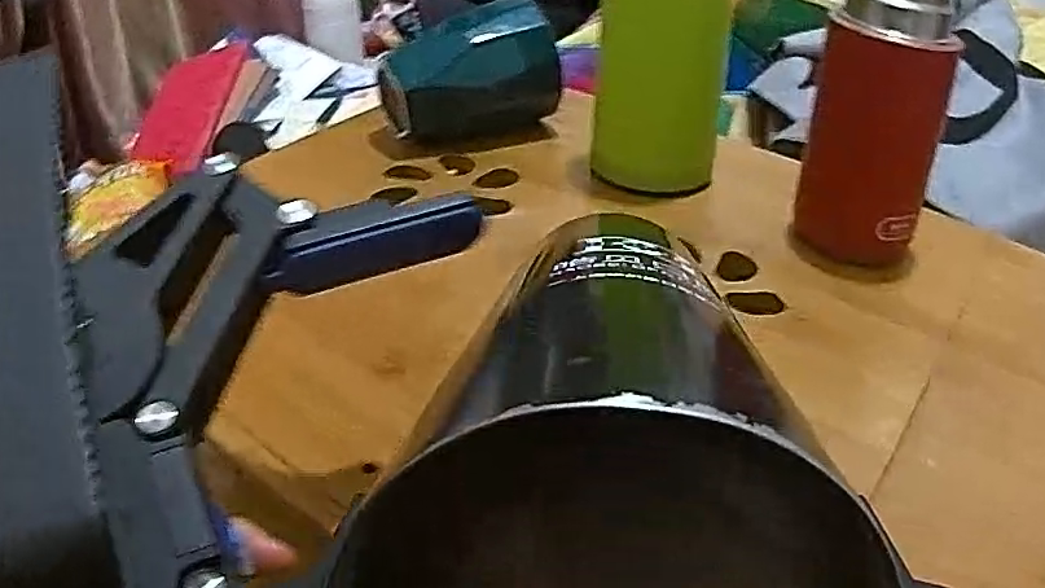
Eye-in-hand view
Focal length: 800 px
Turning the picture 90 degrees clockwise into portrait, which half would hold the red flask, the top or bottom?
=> bottom
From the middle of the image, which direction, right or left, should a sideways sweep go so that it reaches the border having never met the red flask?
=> left
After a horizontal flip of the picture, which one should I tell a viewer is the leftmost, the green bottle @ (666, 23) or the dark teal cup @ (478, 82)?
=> the green bottle
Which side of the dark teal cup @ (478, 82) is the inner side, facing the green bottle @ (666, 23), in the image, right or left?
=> right
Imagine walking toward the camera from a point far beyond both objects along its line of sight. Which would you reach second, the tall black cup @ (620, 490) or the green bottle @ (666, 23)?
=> the tall black cup
